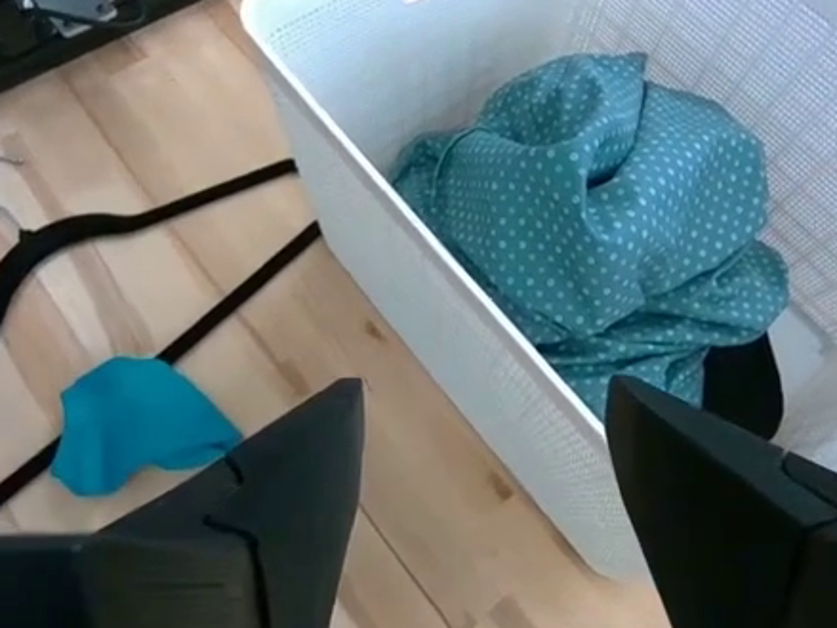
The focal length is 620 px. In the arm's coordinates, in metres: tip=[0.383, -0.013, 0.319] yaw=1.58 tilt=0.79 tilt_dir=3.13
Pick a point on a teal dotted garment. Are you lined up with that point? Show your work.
Teal dotted garment: pixel (590, 199)
Where the gripper would land if lowered vertically: (450, 538)
Error right in the picture ~ 0.063 m
Error up in the picture ~ 0.140 m
Picture right, in the arm's axes = (cos(yaw), sin(yaw)) = (cos(1.58), sin(1.58)) = (-0.009, 1.000)
Picture up, in the arm's axes = (-sin(yaw), cos(yaw)) = (-1.000, -0.009)
Move = error right * picture right + error up * picture up = 0.063 * (-0.009, 1.000) + 0.140 * (-1.000, -0.009) = (-0.141, 0.062) m
Target = tip + move = (0.383, -0.013) + (-0.141, 0.062) = (0.242, 0.049) m
Length of the move = sqrt((-0.141)**2 + 0.062**2) = 0.154 m
Lined up (within 0.02 m)? 0.154 >= 0.02, so no
